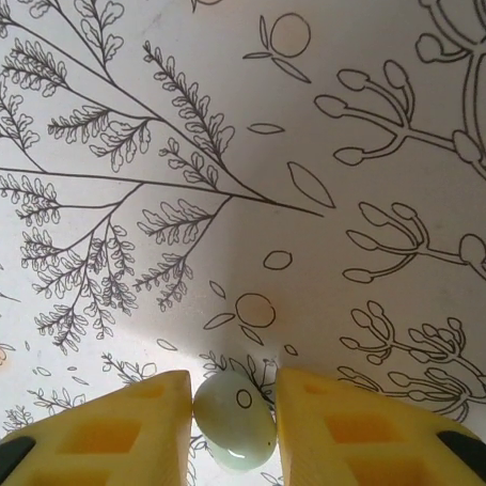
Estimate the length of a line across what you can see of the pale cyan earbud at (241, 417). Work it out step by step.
Physical size ≈ 1.6 cm
Opposite edges: (204, 435), (267, 405)
Size in the image = √((267 − 204)² + (435 − 405)²) = 70 px
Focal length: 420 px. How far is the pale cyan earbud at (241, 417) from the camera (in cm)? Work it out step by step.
Distance from the camera = focal length × physical size / size in the image = 420 × 1.6 / 70 = 9.6 cm
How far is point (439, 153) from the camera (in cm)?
6.7
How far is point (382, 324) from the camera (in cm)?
8.2
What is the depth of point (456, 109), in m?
0.064
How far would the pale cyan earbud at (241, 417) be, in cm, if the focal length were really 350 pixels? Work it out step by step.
Distance from the camera = focal length × physical size / size in the image = 350 × 1.6 / 70 = 8.0 cm
